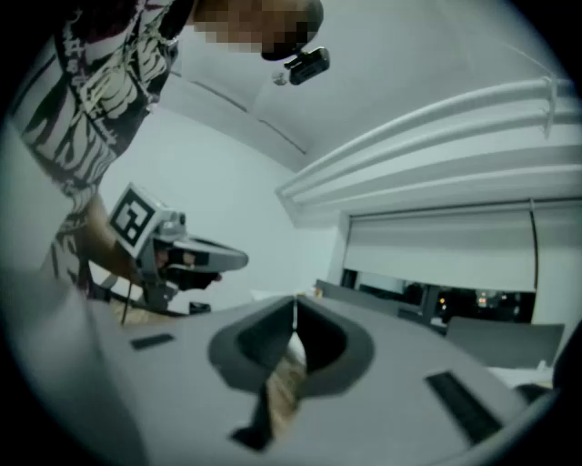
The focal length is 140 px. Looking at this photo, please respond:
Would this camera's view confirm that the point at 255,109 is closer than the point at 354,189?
No

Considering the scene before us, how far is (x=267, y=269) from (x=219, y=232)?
0.786 m

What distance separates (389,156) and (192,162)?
196.1cm

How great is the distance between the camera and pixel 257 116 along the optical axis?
1824 millimetres

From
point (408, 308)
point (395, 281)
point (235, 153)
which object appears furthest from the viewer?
point (235, 153)

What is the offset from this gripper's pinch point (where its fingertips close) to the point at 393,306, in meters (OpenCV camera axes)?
(0.646, 0.447, 0.602)

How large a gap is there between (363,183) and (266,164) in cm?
135.9

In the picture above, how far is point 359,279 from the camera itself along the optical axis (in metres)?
1.510

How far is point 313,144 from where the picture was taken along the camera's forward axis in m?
2.397

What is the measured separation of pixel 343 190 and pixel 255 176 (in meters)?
1.160

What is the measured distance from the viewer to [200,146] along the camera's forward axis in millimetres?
1313

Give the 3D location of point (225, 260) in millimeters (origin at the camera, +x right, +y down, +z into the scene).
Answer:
(-88, 39, 158)

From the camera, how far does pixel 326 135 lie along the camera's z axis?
2.111 metres

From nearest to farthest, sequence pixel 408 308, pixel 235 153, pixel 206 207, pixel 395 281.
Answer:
pixel 408 308 < pixel 395 281 < pixel 206 207 < pixel 235 153

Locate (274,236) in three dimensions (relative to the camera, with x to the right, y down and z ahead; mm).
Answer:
(-295, 89, 1869)

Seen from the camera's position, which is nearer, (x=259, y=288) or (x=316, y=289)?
(x=316, y=289)

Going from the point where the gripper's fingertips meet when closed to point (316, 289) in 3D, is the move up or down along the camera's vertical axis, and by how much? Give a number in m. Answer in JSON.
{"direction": "down", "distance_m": 0.536}

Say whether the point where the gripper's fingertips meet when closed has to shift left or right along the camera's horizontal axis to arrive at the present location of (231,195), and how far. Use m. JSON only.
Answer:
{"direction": "left", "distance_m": 0.773}

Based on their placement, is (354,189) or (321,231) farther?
(321,231)

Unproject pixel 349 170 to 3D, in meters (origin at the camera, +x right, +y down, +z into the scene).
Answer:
(0.485, -0.530, 1.118)

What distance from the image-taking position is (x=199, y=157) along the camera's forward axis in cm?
131.6

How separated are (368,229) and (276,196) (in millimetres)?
1298

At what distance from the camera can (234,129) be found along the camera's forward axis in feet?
5.290

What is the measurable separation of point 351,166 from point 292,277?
4.966 feet

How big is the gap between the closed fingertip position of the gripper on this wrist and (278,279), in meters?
1.887

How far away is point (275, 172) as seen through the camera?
6.387ft

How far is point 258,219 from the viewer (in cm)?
175.2
